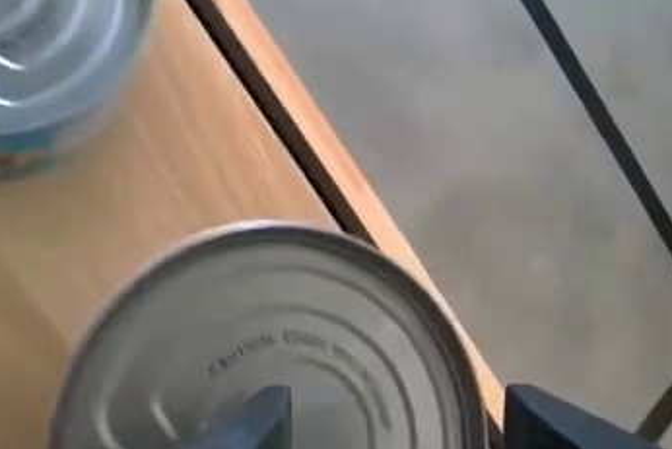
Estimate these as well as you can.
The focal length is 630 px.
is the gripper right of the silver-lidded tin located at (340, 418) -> yes
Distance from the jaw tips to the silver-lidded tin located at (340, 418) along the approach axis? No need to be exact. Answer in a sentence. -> Along where the gripper points, the separation between its tips and the silver-lidded tin located at (340, 418) is 1 cm.
